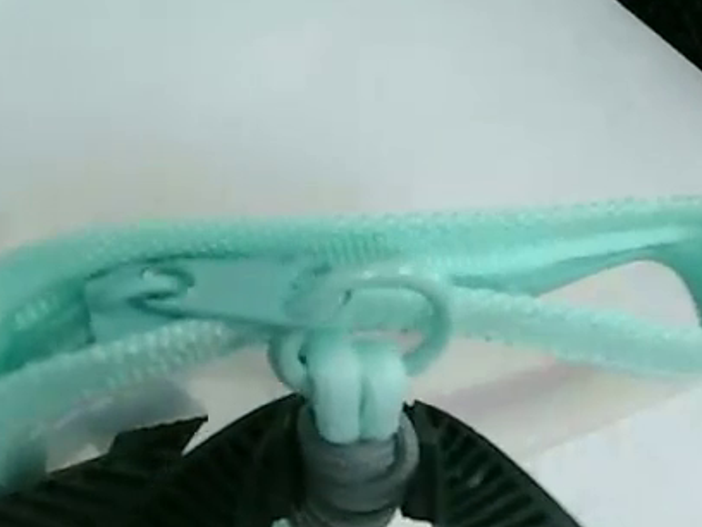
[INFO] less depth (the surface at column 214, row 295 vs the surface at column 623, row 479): The surface at column 214, row 295.
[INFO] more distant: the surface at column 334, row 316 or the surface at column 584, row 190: The surface at column 584, row 190.
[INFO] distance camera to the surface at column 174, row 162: 35.9 cm.
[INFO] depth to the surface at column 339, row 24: 41.4 cm.
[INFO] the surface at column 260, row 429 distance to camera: 12.3 cm.
